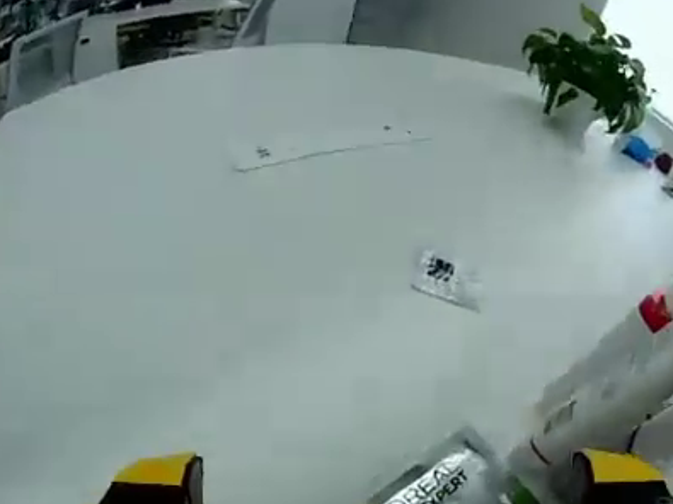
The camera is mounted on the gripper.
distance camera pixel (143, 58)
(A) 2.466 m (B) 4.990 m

A

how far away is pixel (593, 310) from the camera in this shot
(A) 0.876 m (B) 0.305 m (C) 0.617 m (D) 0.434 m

B

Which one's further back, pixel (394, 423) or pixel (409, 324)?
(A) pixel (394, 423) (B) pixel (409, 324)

B

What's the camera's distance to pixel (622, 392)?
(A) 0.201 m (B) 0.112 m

B

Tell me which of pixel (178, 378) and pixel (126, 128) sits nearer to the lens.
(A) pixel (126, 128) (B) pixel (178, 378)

B

